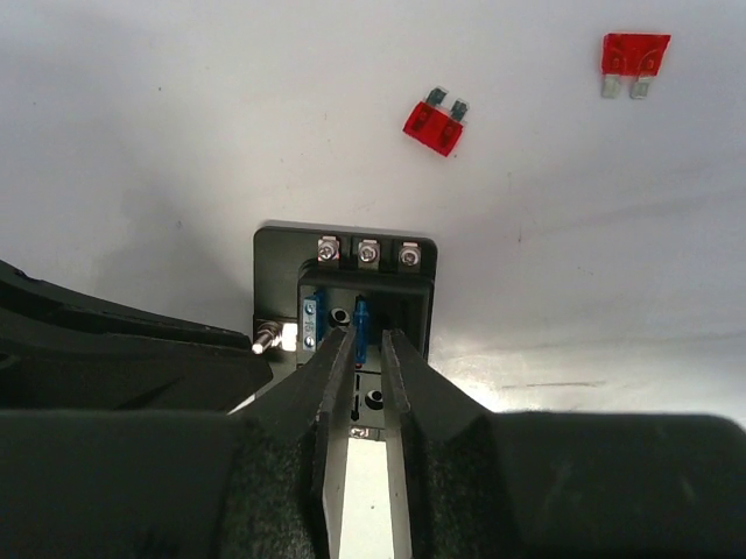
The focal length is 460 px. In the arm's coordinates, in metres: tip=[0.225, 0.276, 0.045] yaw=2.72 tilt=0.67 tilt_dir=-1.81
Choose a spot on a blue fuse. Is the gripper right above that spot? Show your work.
Blue fuse: at (361, 309)
Where the gripper would land: (366, 324)
Error right in the picture ≈ -0.002 m
Error up in the picture ≈ 0.006 m
Picture right, in the arm's axes = (cos(yaw), sin(yaw)) = (cos(2.72), sin(2.72)) = (-0.912, 0.409)
Picture up, in the arm's axes = (-sin(yaw), cos(yaw)) = (-0.409, -0.912)
Move = error right · picture right + error up · picture up = -0.002 · (-0.912, 0.409) + 0.006 · (-0.409, -0.912) = (-0.001, -0.006) m
New position = tip + move = (0.225, 0.276) + (-0.001, -0.006) = (0.224, 0.270) m
Length of the move = √((-0.001)² + (-0.006)²) = 0.006 m
Lined up (within 0.02 m)? 0.006 < 0.02, so yes
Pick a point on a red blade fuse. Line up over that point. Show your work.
Red blade fuse: at (631, 52)
Where the gripper would land: (366, 324)
Error right in the picture ≈ 0.086 m
Error up in the picture ≈ 0.090 m
Picture right, in the arm's axes = (cos(yaw), sin(yaw)) = (cos(2.72), sin(2.72)) = (-0.912, 0.409)
Picture up, in the arm's axes = (-sin(yaw), cos(yaw)) = (-0.409, -0.912)
Move = error right · picture right + error up · picture up = 0.086 · (-0.912, 0.409) + 0.090 · (-0.409, -0.912) = (-0.115, -0.047) m
New position = tip + move = (0.225, 0.276) + (-0.115, -0.047) = (0.110, 0.229) m
Length of the move = √((-0.115)² + (-0.047)²) = 0.124 m
Lined up before the move (within 0.02 m)? 0.124 ≥ 0.02, so no
